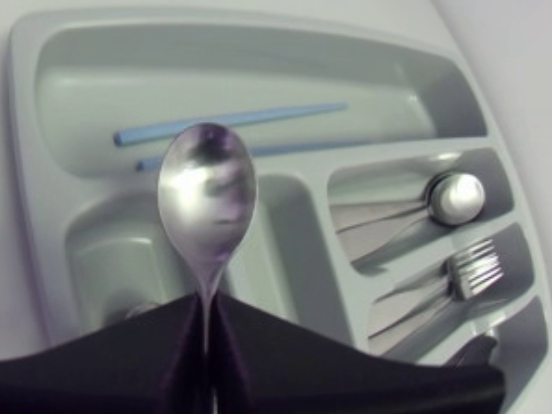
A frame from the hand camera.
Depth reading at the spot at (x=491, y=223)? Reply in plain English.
29.5 centimetres, roughly.
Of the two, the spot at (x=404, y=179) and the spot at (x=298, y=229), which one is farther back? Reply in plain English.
It would be the spot at (x=404, y=179).
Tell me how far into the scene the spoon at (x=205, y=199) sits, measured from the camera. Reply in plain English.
Around 10.5 centimetres.
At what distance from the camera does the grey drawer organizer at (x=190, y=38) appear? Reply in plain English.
It's roughly 19.6 centimetres from the lens.
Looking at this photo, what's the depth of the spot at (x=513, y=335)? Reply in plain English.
32.3 centimetres, roughly.
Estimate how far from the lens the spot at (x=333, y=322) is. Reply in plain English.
It's 18.6 centimetres away.
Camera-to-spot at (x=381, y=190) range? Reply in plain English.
The camera is 29.4 centimetres from the spot at (x=381, y=190).
